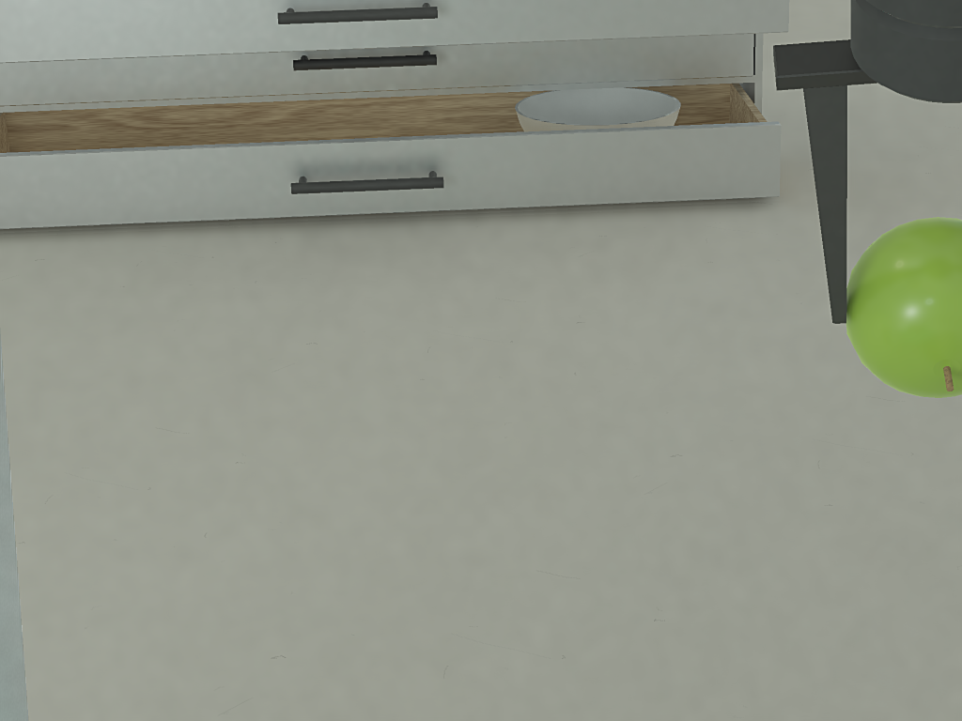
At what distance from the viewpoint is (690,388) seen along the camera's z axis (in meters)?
1.571

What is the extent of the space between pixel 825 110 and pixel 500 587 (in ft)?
2.131

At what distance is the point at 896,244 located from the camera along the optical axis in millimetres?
724

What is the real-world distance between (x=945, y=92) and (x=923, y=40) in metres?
0.020

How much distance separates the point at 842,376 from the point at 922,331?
2.890 feet

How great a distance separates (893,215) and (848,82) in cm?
136.7

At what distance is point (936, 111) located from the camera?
93.65 inches

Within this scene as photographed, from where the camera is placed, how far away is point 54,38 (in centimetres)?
191.3

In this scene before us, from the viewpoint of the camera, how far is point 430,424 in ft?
4.979

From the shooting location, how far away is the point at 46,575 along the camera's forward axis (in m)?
1.300

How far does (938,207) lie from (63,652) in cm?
112.0

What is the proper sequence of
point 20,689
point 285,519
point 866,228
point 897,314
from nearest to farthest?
1. point 20,689
2. point 897,314
3. point 285,519
4. point 866,228

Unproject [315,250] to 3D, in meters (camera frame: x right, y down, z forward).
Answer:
(-0.159, -0.106, 1.940)

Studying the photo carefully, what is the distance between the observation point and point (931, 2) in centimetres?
60.2

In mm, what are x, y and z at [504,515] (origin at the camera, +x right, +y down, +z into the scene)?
(15, 105, 1362)

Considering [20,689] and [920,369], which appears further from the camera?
[920,369]

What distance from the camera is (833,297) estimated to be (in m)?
0.726

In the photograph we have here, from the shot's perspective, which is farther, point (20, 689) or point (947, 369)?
point (947, 369)

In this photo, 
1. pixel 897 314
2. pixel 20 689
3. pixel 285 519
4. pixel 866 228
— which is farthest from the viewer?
pixel 866 228

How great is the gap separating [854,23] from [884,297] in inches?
4.66

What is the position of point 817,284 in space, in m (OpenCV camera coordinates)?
(0.299, -0.067, 1.796)

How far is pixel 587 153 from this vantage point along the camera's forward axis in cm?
200.4

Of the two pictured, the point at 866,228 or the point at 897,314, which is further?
the point at 866,228
